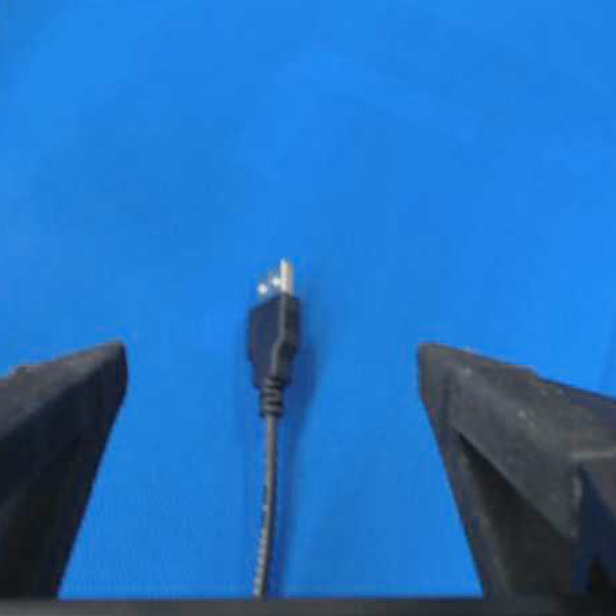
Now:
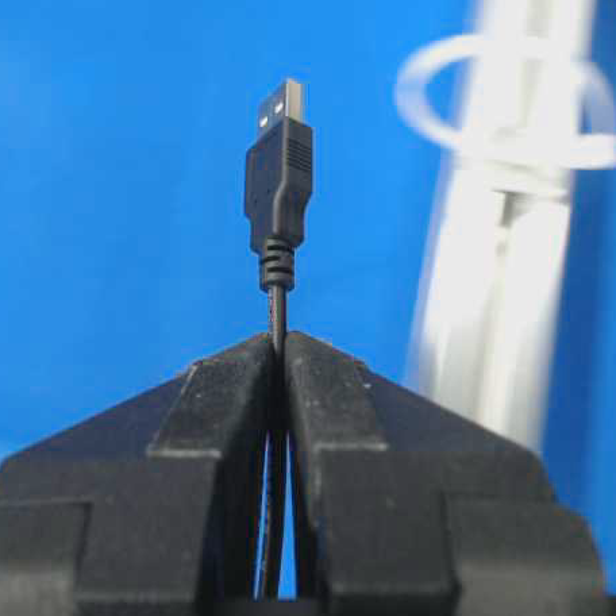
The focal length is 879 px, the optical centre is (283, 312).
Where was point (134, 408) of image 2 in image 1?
on the gripper
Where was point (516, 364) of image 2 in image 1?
out of view
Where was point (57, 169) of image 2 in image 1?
[168, 424]
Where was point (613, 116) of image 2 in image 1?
out of view
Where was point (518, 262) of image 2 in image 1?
out of view
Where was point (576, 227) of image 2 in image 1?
out of view
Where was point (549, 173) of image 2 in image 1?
out of view
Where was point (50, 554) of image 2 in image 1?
on the gripper
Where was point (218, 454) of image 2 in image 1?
on the gripper
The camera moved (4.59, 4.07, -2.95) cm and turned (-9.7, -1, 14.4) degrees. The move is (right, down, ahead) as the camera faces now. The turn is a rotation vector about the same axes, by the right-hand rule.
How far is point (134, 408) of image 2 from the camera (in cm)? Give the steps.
Match in image 1: it moves with the camera, so can't triangulate
Depth by eye: about 11.0 cm
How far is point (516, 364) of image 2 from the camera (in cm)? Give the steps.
Match in image 1: out of view, so can't triangulate
Depth by eye: about 22.1 cm
